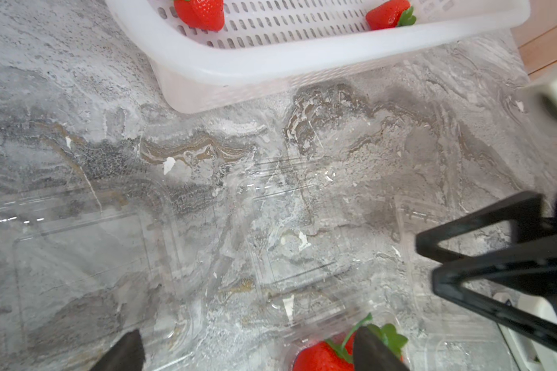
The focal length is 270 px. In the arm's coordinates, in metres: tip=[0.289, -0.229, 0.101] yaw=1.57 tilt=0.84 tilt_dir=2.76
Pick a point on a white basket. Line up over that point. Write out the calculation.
White basket: pixel (297, 49)
Where the gripper would land: (196, 311)
Offset right in the picture ≈ 0.025 m
Offset up in the picture ≈ 0.120 m
Picture right, in the arm's axes = (cos(yaw), sin(yaw)) = (cos(1.57), sin(1.57)) = (0.001, 1.000)
Picture up, in the arm's axes = (-sin(yaw), cos(yaw)) = (-1.000, 0.001)
Move = offset right × picture right + offset up × picture up = 0.025 × (0.001, 1.000) + 0.120 × (-1.000, 0.001) = (-0.120, 0.025) m
Goal = tip + move = (0.289, -0.229) + (-0.120, 0.025) = (0.169, -0.204) m
Distance to move = √((-0.120)² + 0.025²) = 0.123 m
Already lined up (within 0.02 m)? 0.123 ≥ 0.02, so no
